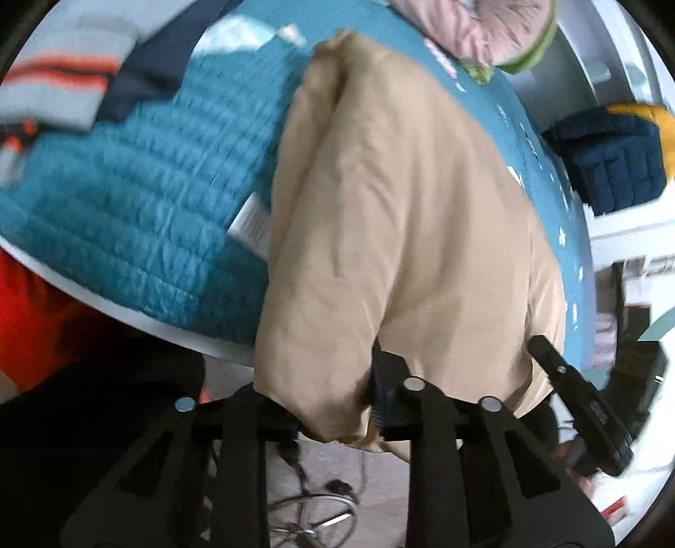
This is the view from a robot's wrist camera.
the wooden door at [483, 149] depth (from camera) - No wooden door visible
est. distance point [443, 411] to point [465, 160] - 14.8 cm
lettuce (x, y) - Can't see any lettuce
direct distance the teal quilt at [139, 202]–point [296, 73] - 14.1 cm
